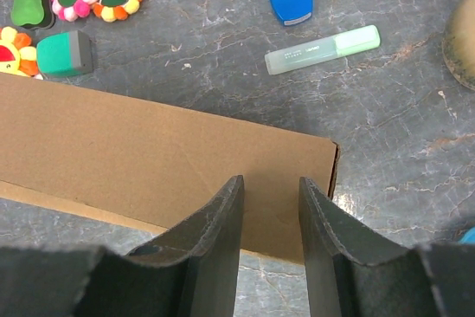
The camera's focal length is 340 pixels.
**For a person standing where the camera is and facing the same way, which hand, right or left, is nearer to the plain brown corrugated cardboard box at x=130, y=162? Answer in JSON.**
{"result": "left"}

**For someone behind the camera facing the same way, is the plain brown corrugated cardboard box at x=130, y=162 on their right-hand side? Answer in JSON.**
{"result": "no"}

